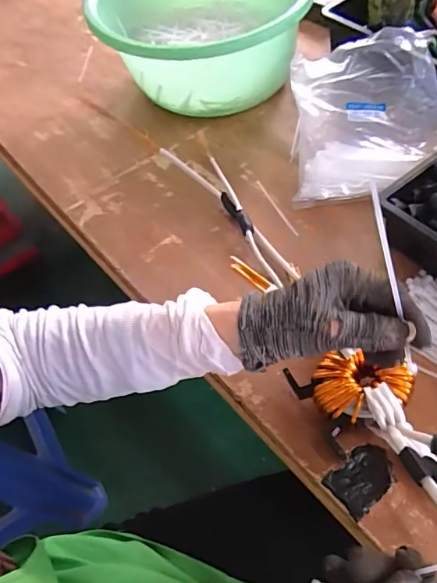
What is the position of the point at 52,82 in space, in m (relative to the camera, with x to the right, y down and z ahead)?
(-0.244, -0.318, 0.897)

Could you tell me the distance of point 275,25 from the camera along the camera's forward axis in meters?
0.640

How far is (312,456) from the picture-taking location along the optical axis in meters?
0.382

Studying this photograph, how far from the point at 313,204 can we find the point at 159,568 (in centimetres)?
46.1

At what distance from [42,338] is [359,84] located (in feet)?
1.688

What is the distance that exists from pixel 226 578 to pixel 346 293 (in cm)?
32.7

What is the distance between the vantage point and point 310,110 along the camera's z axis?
25.20 inches

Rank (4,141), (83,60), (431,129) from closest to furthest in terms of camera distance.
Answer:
(431,129)
(4,141)
(83,60)

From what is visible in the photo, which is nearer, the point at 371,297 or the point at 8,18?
the point at 371,297

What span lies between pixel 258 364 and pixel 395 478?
17.0 centimetres

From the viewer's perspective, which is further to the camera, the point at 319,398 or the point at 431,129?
the point at 431,129

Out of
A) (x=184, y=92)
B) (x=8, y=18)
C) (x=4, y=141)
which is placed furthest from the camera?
(x=8, y=18)

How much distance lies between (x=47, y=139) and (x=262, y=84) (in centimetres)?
33.6

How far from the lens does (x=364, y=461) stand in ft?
1.201

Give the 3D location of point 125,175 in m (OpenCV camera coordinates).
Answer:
(-0.112, -0.144, 0.712)

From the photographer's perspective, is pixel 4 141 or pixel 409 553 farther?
pixel 4 141

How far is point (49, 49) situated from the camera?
0.981 meters

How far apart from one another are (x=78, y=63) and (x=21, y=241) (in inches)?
34.45

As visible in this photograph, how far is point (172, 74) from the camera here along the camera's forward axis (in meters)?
0.683

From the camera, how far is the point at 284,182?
63.1 cm

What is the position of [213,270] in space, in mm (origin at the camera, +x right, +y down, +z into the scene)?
(5, -16, 572)

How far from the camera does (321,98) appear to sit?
25.24 inches

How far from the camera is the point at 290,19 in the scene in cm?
64.2
